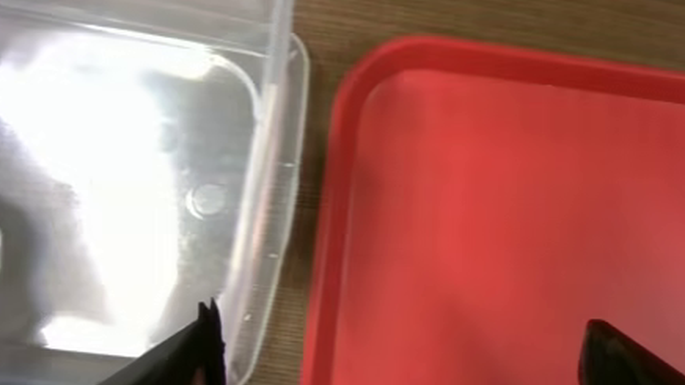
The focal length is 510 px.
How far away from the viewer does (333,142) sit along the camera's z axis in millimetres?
263

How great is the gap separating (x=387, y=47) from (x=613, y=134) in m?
0.138

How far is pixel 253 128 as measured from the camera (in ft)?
0.892

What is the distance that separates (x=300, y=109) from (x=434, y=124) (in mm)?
72

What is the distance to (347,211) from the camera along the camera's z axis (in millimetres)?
269

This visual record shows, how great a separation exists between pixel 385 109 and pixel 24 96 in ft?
0.598

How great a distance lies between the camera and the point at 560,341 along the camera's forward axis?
10.39 inches

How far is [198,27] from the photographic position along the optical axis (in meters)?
0.270

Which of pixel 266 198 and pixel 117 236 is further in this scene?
pixel 117 236

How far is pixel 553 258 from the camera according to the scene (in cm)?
26.8

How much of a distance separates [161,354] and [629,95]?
28.3cm

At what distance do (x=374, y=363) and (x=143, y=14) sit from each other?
0.214 metres

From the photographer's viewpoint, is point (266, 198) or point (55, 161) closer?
point (266, 198)

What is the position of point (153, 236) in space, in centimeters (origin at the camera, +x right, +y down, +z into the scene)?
(-9.3, 2.1, 26.8)

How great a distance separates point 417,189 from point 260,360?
117mm

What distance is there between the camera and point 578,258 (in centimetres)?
26.8

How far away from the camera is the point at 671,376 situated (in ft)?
0.218

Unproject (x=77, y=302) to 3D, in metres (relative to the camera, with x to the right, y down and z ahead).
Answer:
(-0.127, 0.053, 0.265)

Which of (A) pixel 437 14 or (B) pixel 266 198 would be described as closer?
(B) pixel 266 198

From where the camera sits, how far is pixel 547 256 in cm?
26.8

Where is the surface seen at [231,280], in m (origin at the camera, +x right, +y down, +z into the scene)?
(-0.034, 0.027, 0.165)
